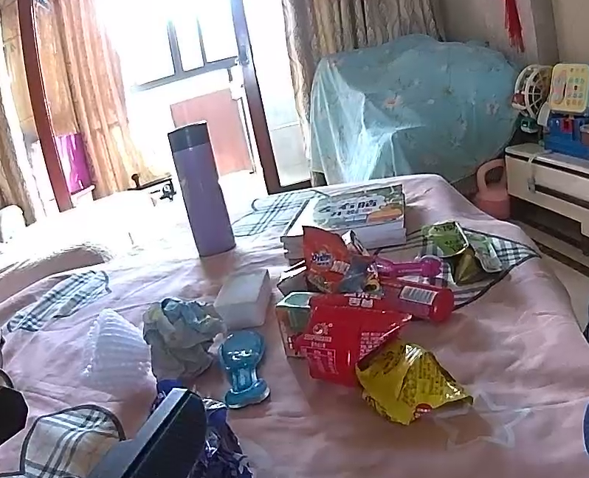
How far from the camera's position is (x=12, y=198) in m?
2.344

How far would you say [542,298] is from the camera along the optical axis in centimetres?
34.2

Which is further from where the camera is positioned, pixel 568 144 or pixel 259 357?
pixel 568 144

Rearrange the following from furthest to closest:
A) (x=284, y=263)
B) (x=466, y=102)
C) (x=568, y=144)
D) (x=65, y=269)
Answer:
(x=466, y=102) → (x=65, y=269) → (x=568, y=144) → (x=284, y=263)

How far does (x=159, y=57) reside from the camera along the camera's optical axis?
143.59 inches

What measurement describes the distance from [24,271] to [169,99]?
2.632 m

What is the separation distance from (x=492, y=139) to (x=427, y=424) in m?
1.693

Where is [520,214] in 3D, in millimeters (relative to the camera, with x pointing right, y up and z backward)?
(918, 110, -1695)

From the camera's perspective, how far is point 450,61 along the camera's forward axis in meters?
1.852

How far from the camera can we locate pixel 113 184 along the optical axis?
3825 millimetres

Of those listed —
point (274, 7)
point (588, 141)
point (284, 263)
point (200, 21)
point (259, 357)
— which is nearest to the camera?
point (259, 357)

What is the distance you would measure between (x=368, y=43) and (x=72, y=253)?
197.8cm

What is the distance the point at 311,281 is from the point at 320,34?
7.888 feet

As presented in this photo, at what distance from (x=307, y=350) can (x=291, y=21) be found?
7.979 feet

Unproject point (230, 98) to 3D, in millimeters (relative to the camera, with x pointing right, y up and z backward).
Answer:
(-573, 1180, -3716)

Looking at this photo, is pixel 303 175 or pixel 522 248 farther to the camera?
pixel 303 175

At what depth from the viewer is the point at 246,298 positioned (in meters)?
0.449

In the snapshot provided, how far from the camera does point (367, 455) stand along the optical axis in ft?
0.834

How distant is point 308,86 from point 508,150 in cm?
124.4

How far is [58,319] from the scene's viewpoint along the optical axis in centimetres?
58.0

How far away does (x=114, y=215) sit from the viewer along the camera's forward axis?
187.9 cm

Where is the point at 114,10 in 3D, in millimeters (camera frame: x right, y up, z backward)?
(-1639, 1934, -3353)

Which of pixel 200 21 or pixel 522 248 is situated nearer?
pixel 522 248
